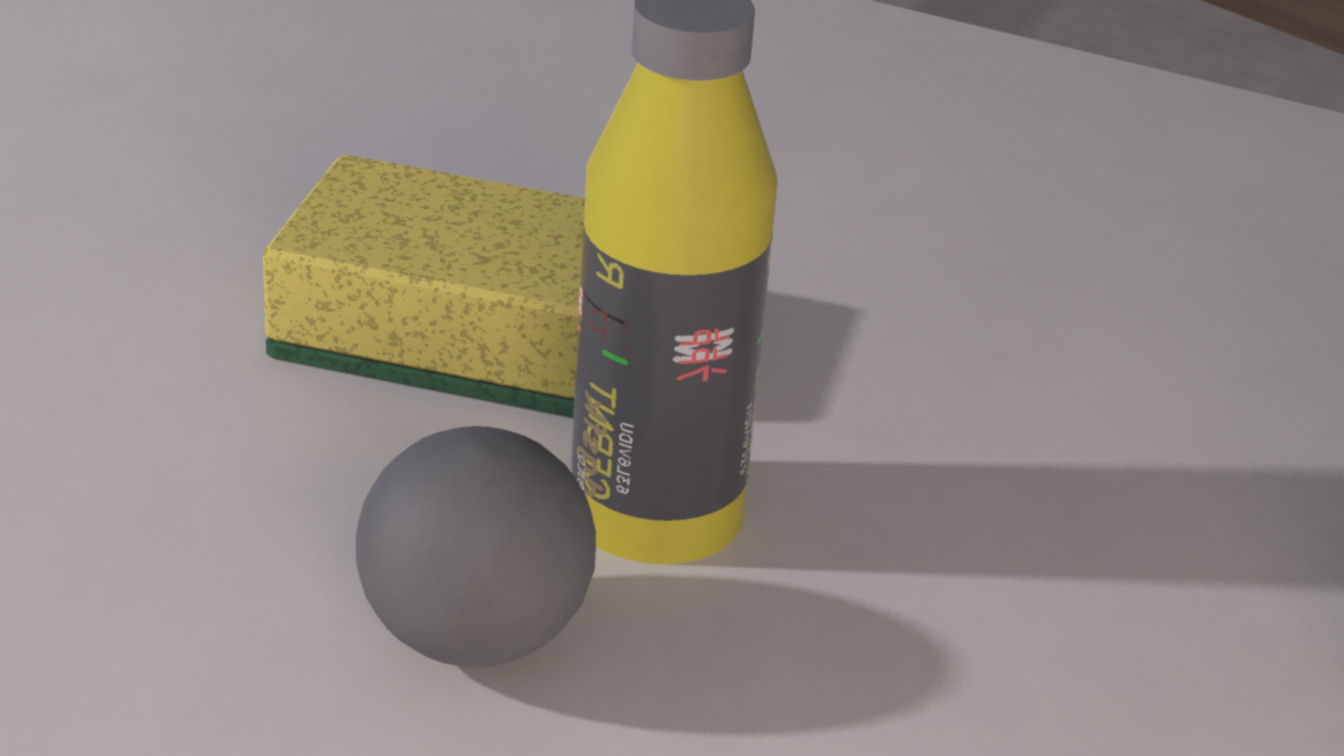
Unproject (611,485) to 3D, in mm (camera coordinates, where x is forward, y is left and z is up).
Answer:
(668, 16, -29)

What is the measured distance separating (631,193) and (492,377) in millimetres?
129

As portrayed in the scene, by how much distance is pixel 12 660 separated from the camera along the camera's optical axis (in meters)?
0.63

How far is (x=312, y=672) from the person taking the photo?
63.1 cm

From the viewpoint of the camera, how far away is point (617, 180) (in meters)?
0.62

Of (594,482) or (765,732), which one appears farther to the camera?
(594,482)

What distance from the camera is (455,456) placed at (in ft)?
2.00

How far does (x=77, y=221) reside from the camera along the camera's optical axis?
0.81m

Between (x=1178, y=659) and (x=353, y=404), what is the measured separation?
0.820ft

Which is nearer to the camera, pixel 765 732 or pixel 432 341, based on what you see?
pixel 765 732

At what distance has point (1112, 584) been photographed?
68.3 centimetres

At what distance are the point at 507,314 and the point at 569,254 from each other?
32 millimetres

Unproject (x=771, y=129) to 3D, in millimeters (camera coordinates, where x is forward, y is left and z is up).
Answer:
(895, -36, 90)

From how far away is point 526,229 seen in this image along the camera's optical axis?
0.75 meters

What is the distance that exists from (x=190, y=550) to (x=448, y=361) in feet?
0.34

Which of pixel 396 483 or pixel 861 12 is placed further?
pixel 861 12

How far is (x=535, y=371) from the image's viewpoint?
727mm
